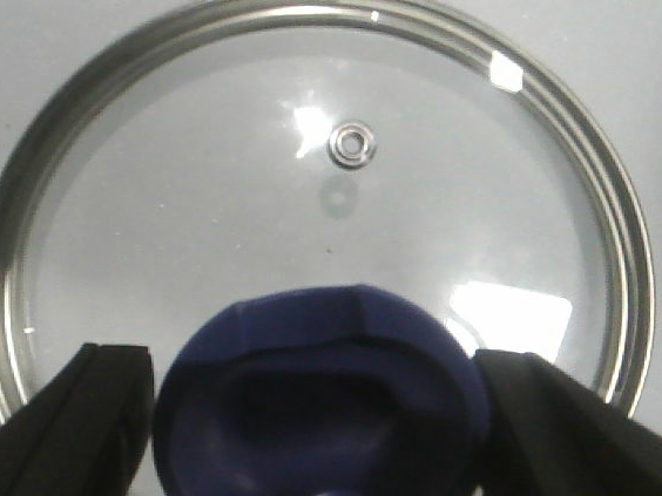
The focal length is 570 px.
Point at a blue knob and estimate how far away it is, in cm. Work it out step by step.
Pixel: (323, 413)
Endpoints: (154, 426), (488, 422)
Apparent span = sqrt((488 - 154)**2 + (426 - 422)**2) = 334 px
Actual span ~ 5.4 cm
Distance = focal length * actual span / apparent span = 570 * 5.4 / 334 = 9.2 cm
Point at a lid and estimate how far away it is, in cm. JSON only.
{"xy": [171, 163], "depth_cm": 14.8}
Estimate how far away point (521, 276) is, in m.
0.158
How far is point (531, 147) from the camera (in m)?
0.150
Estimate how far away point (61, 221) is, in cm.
15.1
